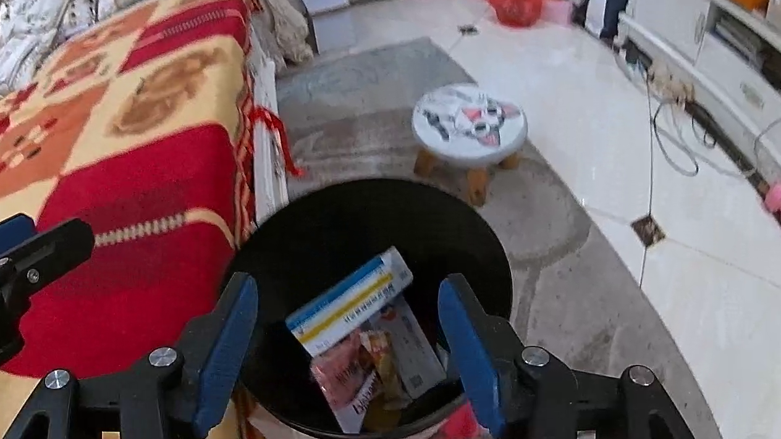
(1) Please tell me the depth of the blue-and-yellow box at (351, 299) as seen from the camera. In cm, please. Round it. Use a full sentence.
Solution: From the viewpoint of this photo, the blue-and-yellow box at (351, 299) is 35 cm away.
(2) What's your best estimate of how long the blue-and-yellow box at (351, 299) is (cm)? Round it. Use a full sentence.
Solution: Along its longest axis, the blue-and-yellow box at (351, 299) measures 13 cm.
